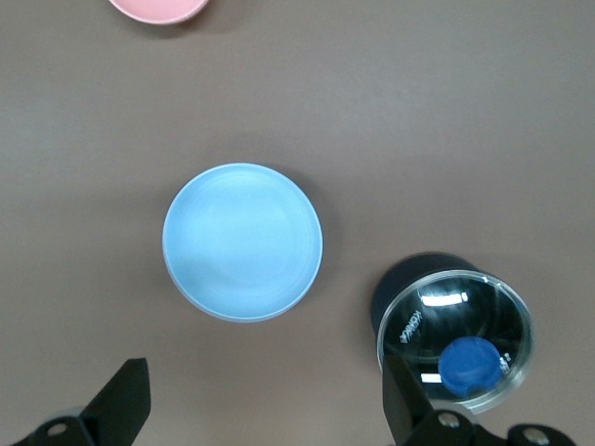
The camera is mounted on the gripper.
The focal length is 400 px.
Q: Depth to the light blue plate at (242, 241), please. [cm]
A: Close to 51.0 centimetres.
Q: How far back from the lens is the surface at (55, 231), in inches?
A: Its depth is about 20.4 inches.
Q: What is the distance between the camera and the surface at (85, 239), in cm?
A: 52.0 centimetres from the camera.
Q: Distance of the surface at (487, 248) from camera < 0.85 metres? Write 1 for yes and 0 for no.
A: 1
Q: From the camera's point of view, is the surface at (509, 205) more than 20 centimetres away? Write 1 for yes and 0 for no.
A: 1
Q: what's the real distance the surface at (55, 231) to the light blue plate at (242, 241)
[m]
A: Approximately 0.251 metres.
